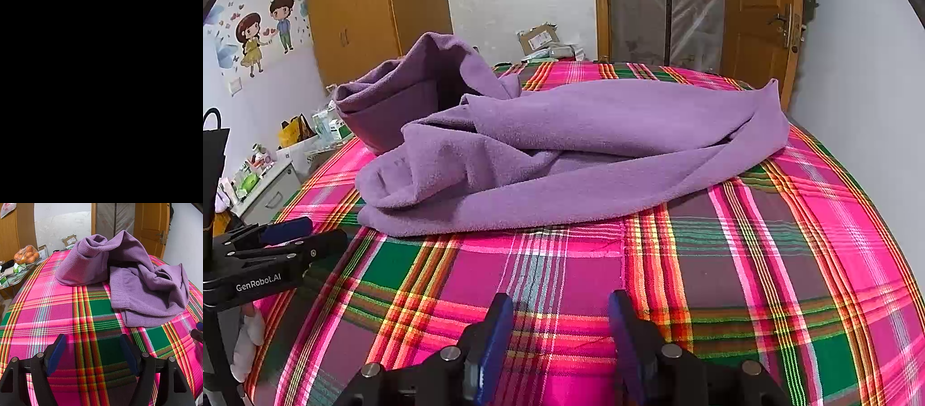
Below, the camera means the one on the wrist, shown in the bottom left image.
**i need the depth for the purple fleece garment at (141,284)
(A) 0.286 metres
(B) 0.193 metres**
B

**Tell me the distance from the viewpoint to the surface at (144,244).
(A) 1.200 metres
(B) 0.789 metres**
A

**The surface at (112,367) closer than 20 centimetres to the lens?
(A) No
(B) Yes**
B

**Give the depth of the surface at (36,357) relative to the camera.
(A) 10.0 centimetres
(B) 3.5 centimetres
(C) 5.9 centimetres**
C

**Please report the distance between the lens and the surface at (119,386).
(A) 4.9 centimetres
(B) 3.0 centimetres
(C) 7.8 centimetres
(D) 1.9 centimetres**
C

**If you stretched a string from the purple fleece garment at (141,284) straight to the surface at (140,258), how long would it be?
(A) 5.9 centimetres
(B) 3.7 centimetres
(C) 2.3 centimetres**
A

